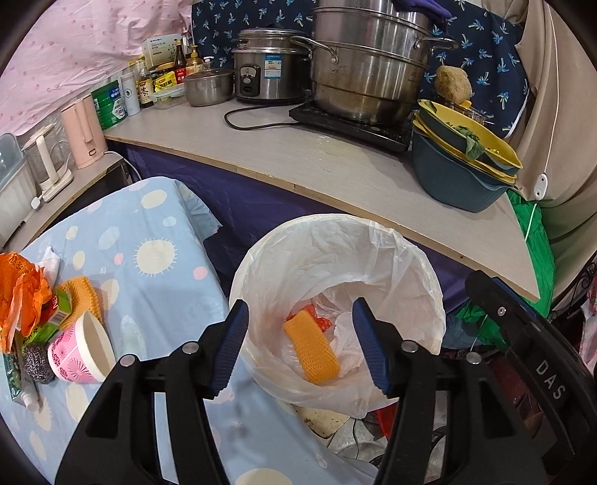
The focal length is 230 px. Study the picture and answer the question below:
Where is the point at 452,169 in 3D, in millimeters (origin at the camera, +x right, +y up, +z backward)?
(239, 115, -289)

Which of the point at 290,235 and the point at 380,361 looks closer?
the point at 380,361

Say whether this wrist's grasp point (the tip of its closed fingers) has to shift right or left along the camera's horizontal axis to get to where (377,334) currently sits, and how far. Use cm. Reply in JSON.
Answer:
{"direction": "right", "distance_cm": 3.2}

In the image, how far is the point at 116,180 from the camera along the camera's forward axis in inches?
21.19

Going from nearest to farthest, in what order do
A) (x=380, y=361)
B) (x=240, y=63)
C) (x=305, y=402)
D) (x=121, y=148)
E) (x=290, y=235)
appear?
1. (x=380, y=361)
2. (x=305, y=402)
3. (x=290, y=235)
4. (x=240, y=63)
5. (x=121, y=148)

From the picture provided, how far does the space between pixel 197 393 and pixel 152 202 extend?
15.22 inches

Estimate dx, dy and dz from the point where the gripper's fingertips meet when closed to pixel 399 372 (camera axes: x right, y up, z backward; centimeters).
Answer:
(3.4, -1.0, 6.7)

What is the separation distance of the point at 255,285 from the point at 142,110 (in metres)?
0.940

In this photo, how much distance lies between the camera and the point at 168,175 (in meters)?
0.612

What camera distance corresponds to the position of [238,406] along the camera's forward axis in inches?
7.03

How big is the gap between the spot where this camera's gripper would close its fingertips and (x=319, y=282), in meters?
0.278

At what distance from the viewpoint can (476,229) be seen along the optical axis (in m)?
0.319

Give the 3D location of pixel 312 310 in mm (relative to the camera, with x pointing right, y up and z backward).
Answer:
(26, -138, -453)

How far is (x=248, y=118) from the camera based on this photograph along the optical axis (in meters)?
0.534

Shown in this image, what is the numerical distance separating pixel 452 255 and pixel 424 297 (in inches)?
3.44

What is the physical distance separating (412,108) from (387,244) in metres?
0.374

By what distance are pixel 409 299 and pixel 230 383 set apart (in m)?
0.252

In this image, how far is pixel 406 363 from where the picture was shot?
6.7 cm

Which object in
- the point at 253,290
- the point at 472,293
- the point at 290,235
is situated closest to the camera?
the point at 472,293

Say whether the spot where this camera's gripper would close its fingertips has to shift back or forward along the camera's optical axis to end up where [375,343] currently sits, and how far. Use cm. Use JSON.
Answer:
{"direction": "back", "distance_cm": 5.1}

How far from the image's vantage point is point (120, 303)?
0.221 m

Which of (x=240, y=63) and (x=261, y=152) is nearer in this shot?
(x=261, y=152)

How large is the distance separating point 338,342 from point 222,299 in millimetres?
251

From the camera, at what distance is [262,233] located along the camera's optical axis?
0.601 meters

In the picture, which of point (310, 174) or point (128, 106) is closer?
point (310, 174)

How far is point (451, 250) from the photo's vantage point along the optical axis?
0.927ft

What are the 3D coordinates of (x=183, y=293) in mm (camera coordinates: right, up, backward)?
(-142, -62, -251)
